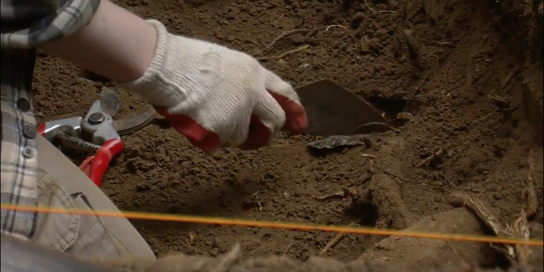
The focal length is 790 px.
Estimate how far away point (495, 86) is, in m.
0.874
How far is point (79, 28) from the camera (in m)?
0.668
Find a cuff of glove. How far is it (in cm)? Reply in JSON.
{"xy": [153, 69], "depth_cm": 72.7}
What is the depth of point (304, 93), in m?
0.947
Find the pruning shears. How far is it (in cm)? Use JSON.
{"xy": [97, 132], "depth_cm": 93.4}
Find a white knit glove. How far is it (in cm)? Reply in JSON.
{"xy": [217, 93], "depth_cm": 76.1}
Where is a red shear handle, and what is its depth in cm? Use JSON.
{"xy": [101, 160], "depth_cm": 90.6}
